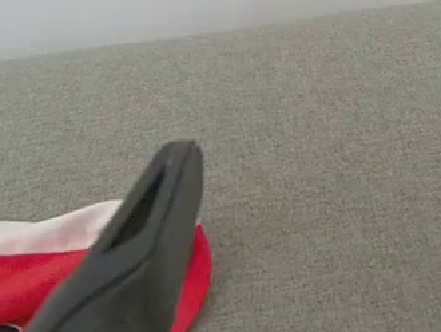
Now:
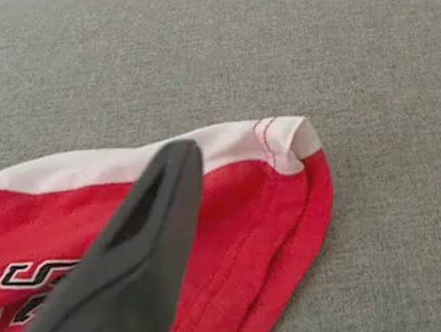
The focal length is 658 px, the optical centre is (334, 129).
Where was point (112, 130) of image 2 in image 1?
[14, 206]
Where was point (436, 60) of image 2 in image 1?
[317, 139]
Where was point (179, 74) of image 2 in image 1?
[81, 152]
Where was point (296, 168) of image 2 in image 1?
hidden
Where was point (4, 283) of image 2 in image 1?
out of view
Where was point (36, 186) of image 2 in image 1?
out of view
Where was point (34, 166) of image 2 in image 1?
out of view
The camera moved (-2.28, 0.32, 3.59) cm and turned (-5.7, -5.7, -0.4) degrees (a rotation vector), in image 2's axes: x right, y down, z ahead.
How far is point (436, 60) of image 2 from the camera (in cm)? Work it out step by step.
Match in image 1: (317, 139)
Lens distortion: small
With the camera's turn undone = (317, 139) rotated by (5.7, 5.7, 0.4) degrees = (383, 73)
Parallax in x = 383 - 436 = -53 px
Pixels from centre = 383 - 334 = 49 px
Depth = (focal length * move right - pixels from centre * move ahead) / parallax = (658 * (-2.28) - 49 * 3.59) / (-53) = (-1500.24 - 175.91) / (-53) = -1676.15 / (-53) = 31.6 cm
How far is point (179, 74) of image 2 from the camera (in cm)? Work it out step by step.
Match in image 1: (81, 152)
Lens distortion: small
With the camera's turn undone = (81, 152) rotated by (5.7, 5.7, 0.4) degrees = (153, 85)
Parallax in x = 153 - 179 = -26 px
Pixels from centre = 153 - 334 = -181 px
Depth = (focal length * move right - pixels from centre * move ahead) / parallax = (658 * (-2.28) - (-181) * 3.59) / (-26) = (-1500.24 - (-649.79)) / (-26) = -850.45 / (-26) = 32.7 cm
